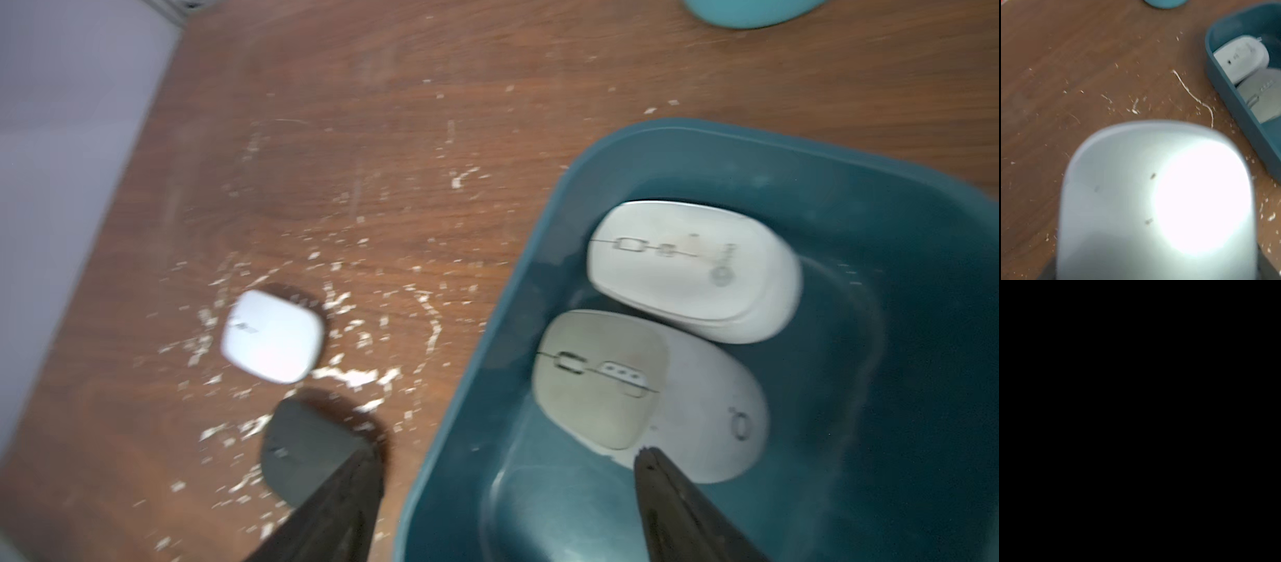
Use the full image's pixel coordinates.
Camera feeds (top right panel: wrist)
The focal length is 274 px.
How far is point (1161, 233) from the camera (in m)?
0.072
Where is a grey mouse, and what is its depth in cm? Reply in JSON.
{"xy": [1156, 230], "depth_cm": 7.2}
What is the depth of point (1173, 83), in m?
0.419
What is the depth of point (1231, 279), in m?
0.070
